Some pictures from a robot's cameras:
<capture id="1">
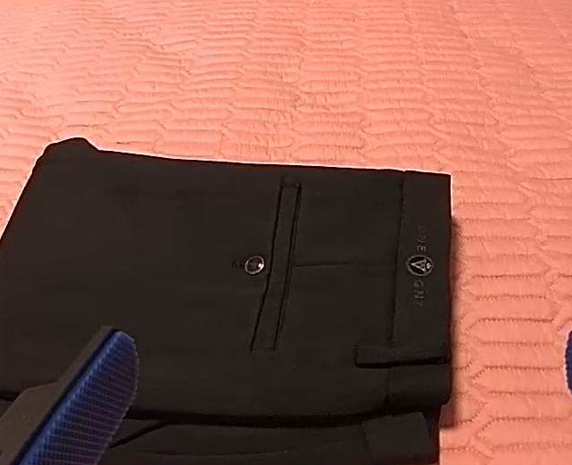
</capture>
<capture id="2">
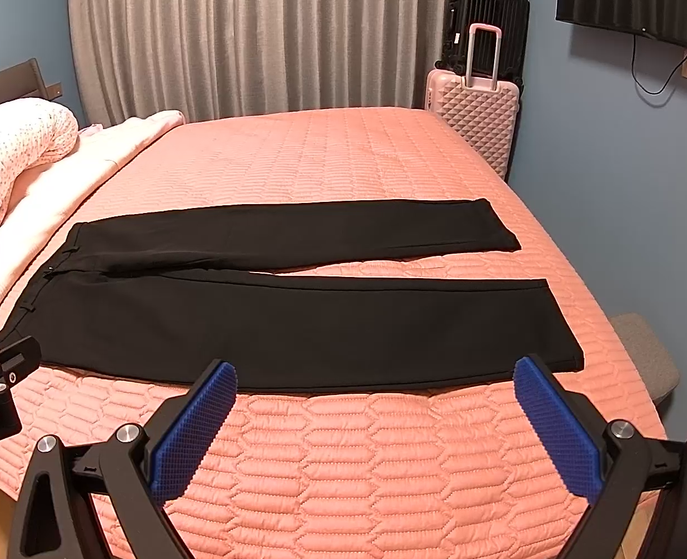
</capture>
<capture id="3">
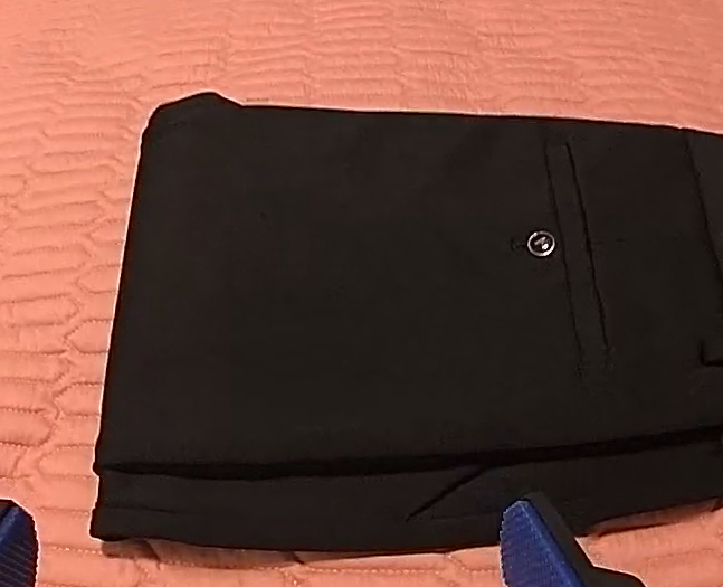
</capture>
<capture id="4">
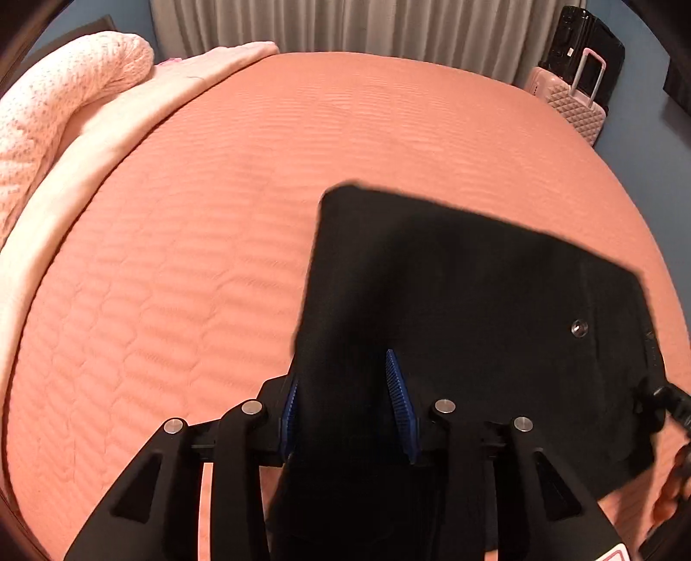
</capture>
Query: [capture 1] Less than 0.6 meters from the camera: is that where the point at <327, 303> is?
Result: yes
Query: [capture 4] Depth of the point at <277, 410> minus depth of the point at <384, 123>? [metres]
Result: -0.241 meters
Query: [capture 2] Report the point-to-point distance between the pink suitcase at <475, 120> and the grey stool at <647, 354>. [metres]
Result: 1.217 meters
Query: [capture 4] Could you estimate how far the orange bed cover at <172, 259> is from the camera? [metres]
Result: 0.187 meters
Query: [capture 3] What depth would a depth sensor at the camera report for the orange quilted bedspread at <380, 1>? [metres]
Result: 0.545 meters
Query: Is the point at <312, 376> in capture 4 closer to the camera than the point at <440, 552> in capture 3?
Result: yes
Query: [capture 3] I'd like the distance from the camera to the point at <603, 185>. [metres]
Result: 0.354 meters
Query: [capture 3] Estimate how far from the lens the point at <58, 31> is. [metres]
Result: 0.548 meters
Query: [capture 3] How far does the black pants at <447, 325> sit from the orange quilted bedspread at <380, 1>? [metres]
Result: 0.346 meters
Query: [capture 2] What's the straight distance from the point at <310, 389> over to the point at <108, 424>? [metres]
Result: 0.252 meters
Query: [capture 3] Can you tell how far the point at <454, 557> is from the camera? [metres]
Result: 0.272 meters
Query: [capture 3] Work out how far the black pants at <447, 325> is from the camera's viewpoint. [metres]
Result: 0.314 meters
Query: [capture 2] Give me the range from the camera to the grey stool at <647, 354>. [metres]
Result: 0.599 meters
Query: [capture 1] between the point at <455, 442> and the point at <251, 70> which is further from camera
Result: the point at <251, 70>
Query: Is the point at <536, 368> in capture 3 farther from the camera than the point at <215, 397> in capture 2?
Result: yes
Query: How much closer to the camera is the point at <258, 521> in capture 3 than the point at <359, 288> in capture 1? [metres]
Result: 0.072 meters
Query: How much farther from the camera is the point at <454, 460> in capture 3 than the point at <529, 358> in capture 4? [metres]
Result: 0.126 meters
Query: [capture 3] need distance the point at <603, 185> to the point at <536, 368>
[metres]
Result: 0.120 meters
